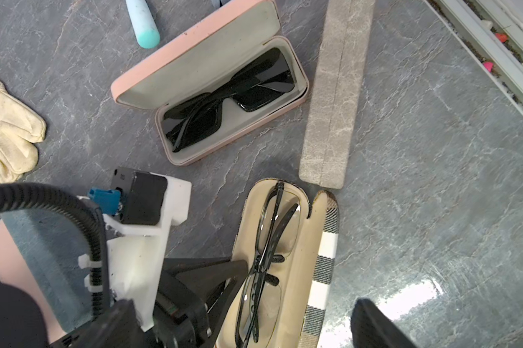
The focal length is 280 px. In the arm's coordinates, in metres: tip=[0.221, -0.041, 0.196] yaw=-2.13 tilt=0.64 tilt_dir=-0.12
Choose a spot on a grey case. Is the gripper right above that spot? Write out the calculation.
Grey case: at (335, 75)
Where the gripper would land: (295, 240)
Offset right in the picture: about 0.036 m
Offset up in the picture: about 0.120 m
Picture right, in the arm's axes = (cos(yaw), sin(yaw)) = (cos(-2.13), sin(-2.13)) = (-0.531, -0.848)
Picture up, in the arm's axes = (-sin(yaw), cos(yaw)) = (0.848, -0.531)
Move = offset right * picture right + offset up * picture up = 0.036 * (-0.531, -0.848) + 0.120 * (0.848, -0.531) = (0.083, -0.094) m
Target = tip + move = (0.221, -0.041) + (0.083, -0.094) = (0.304, -0.135) m
Distance to move = sqrt(0.083^2 + (-0.094)^2) = 0.125 m
Lined up (within 0.02 m)? 0.125 >= 0.02, so no
